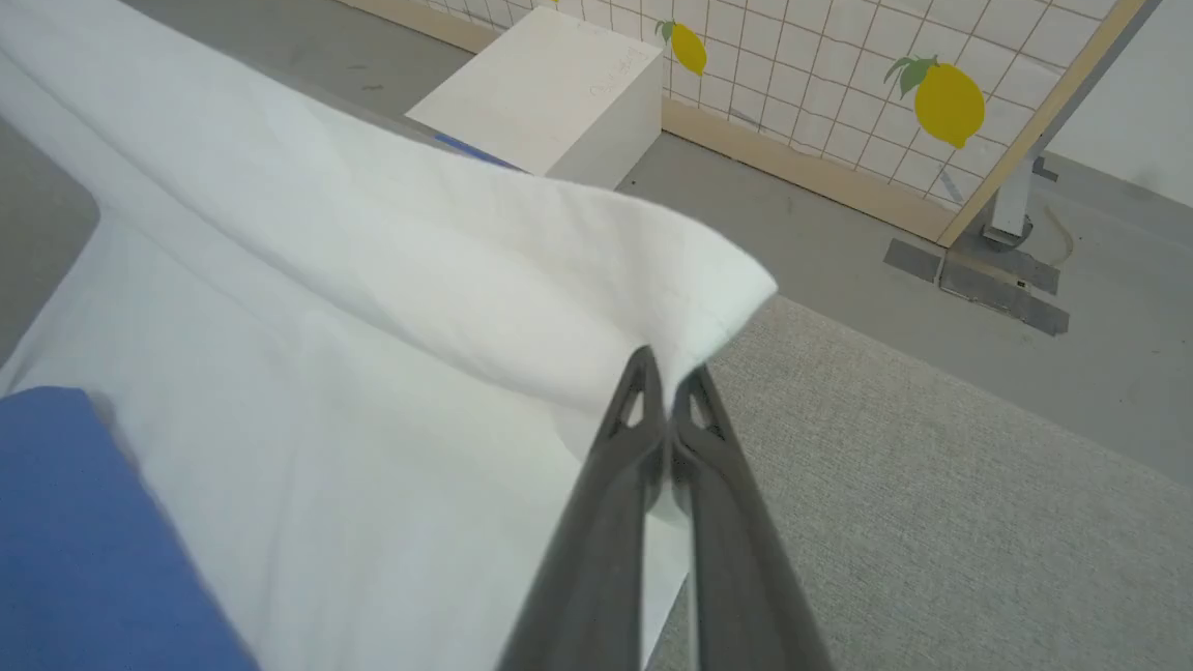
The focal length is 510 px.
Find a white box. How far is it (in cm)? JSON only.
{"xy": [542, 88], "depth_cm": 68.5}
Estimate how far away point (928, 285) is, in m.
0.696
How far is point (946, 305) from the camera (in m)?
0.680
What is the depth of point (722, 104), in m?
0.745
